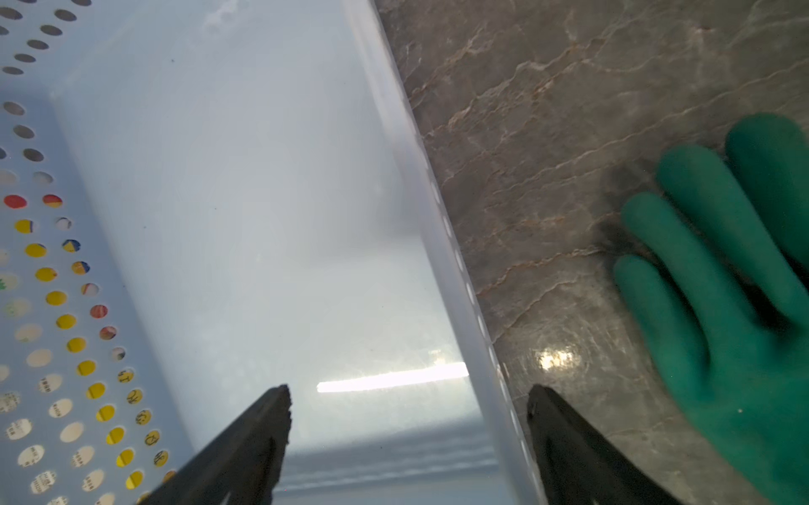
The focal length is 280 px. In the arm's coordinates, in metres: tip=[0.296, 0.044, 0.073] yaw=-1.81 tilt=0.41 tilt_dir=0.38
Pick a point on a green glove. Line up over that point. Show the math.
Green glove: at (722, 271)
Where the gripper would land: (434, 331)
Gap right in the image ≈ 0.109 m
Gap up in the image ≈ 0.040 m
Image right, in the arm's axes = (cos(yaw), sin(yaw)) = (cos(-1.81), sin(-1.81)) = (-0.237, -0.972)
Image up, in the arm's axes = (-sin(yaw), cos(yaw)) = (0.972, -0.237)
Move = gap right × image right + gap up × image up = 0.109 × (-0.237, -0.972) + 0.040 × (0.972, -0.237) = (0.013, -0.115) m
Target = tip + move = (0.296, 0.044) + (0.013, -0.115) = (0.309, -0.071) m
Distance to move = √(0.013² + (-0.115)²) = 0.116 m
Already lined up (within 0.02 m)? 0.116 ≥ 0.02, so no
